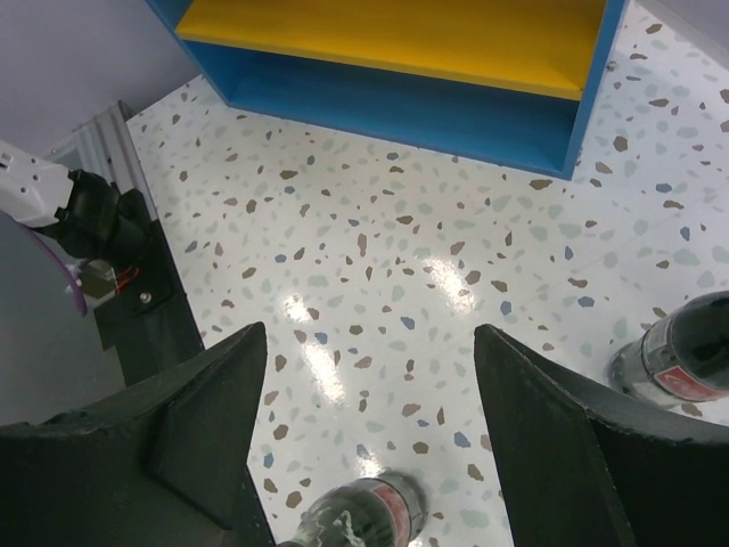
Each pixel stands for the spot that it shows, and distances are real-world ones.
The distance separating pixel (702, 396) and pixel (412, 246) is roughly 31.9 cm.
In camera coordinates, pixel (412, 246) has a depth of 53.4 cm.
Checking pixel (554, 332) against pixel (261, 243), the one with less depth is pixel (554, 332).
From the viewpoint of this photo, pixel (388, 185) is 57.1 cm away.
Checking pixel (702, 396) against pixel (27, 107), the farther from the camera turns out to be pixel (27, 107).
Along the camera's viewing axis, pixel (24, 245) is 68.6 cm out.
